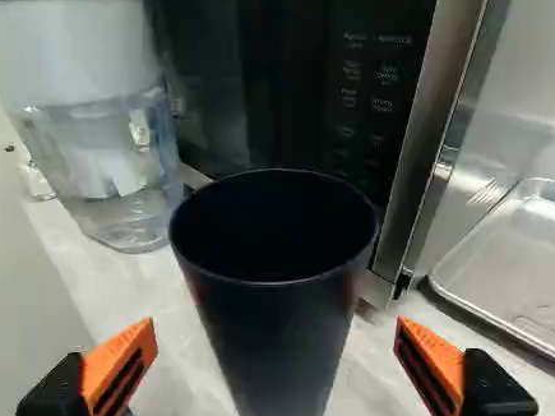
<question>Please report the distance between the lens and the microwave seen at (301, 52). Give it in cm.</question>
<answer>21.8</answer>
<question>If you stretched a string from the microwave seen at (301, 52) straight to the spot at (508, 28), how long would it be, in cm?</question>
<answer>11.3</answer>
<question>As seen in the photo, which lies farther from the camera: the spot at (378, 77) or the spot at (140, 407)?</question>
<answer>spot at (140, 407)</answer>
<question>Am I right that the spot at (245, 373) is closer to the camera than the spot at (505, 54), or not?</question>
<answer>yes</answer>
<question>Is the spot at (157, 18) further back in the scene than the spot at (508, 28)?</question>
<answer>yes</answer>
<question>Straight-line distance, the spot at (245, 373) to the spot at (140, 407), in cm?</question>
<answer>14.4</answer>
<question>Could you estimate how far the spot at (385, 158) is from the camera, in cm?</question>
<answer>19.9</answer>
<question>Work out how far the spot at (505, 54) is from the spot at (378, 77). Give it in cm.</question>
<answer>6.6</answer>
